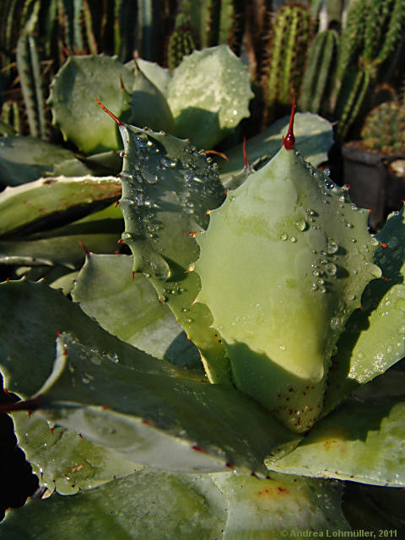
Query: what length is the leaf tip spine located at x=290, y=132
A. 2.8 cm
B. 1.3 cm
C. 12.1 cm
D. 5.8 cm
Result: A. 2.8 cm
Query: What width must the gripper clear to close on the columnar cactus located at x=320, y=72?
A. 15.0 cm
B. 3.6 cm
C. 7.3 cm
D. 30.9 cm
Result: B. 3.6 cm
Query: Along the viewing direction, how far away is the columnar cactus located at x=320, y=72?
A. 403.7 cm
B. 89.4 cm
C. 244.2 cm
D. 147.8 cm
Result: B. 89.4 cm
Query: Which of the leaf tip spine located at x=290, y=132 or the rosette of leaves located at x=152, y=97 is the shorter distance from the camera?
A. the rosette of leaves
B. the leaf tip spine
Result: B. the leaf tip spine
